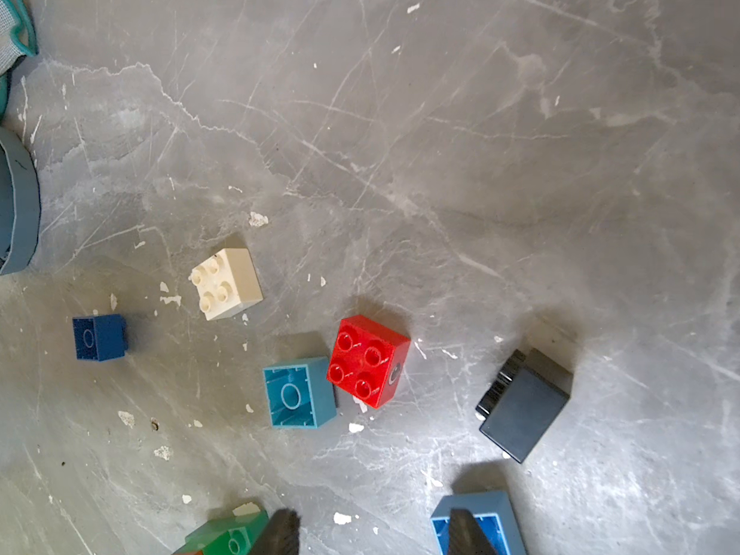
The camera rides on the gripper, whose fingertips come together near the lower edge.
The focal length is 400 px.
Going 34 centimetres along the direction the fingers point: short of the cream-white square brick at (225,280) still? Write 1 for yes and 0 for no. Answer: 0
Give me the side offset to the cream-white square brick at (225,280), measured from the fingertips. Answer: left 8.3 centimetres
